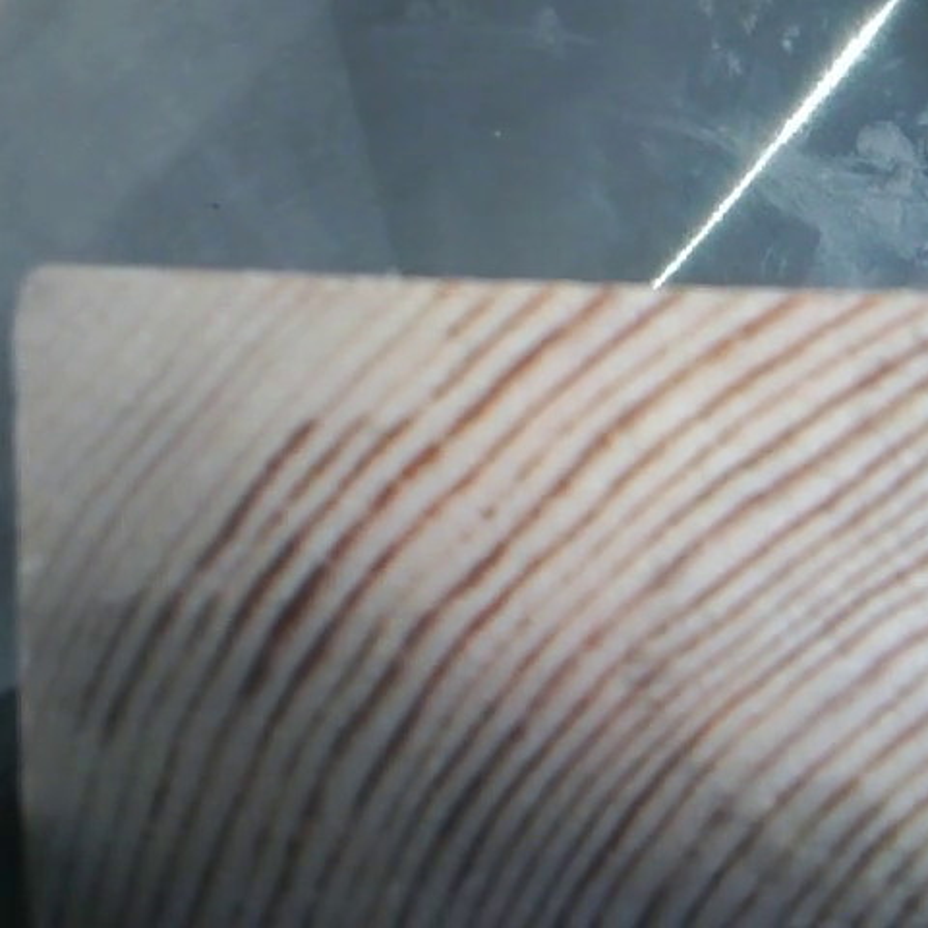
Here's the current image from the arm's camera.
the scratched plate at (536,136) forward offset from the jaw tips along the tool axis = 4.9 centimeters.
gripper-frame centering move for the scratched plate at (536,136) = 0.6 centimeters to the left and 6.4 centimeters up.
